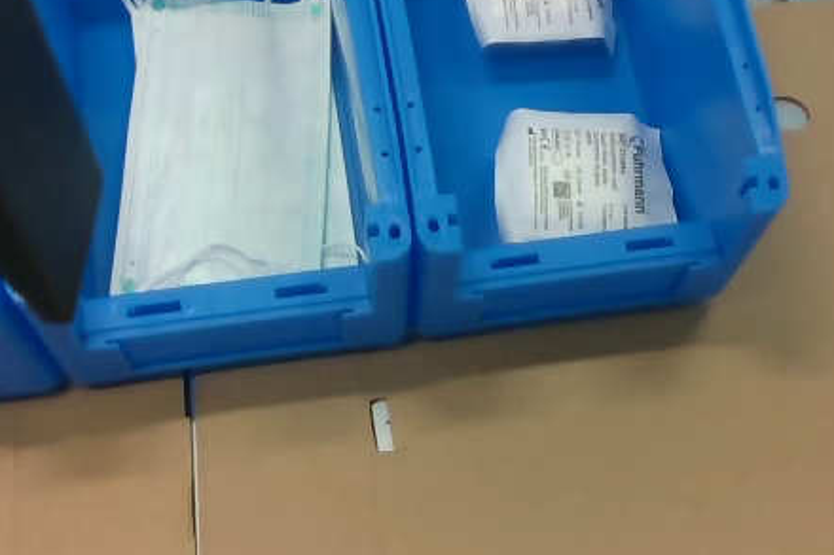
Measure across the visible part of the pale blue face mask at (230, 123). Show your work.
Real size ≈ 10.0 cm
Endpoints: (128, 130), (338, 116)
Size in pixels = √((338 - 128)² + (130 - 116)²) = 210 px
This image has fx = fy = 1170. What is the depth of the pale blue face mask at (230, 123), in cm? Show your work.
Distance from the camera = focal length · real size / size in pixels = 1170 · 10.0 / 210 = 55.7 cm
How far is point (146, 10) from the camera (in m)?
0.59
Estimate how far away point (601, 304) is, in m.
0.53
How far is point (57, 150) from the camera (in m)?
0.11
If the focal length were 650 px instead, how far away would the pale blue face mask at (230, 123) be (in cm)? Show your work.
Distance from the camera = focal length · real size / size in pixels = 650 · 10.0 / 210 = 31.0 cm
